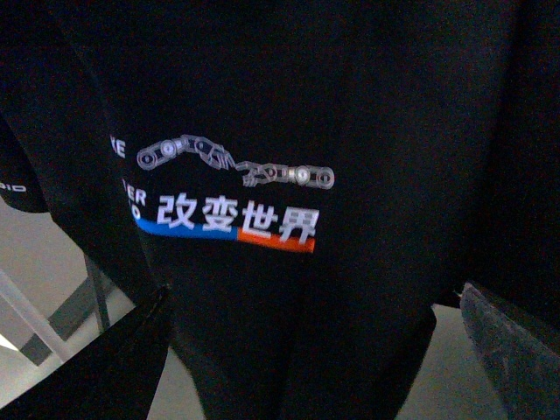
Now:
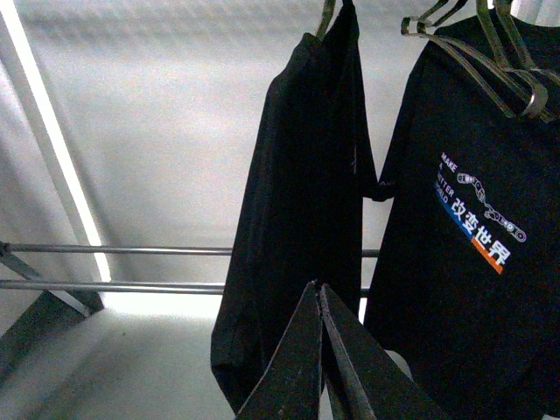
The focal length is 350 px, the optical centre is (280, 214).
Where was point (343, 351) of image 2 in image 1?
on the gripper
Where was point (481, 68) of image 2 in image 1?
out of view
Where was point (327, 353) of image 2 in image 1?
on the gripper
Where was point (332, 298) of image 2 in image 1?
on the gripper
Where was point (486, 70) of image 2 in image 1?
out of view
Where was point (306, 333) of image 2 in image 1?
on the gripper
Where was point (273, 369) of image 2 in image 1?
on the gripper
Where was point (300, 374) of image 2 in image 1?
on the gripper
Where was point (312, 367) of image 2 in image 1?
on the gripper
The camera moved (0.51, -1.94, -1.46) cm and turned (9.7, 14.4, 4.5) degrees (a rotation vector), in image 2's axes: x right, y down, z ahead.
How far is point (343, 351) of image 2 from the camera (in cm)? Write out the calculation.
Match in image 1: it moves with the camera, so can't triangulate
Depth by eye ≈ 7.2 cm
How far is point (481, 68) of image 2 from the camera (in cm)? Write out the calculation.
Match in image 1: out of view, so can't triangulate
Depth by eye ≈ 37.7 cm
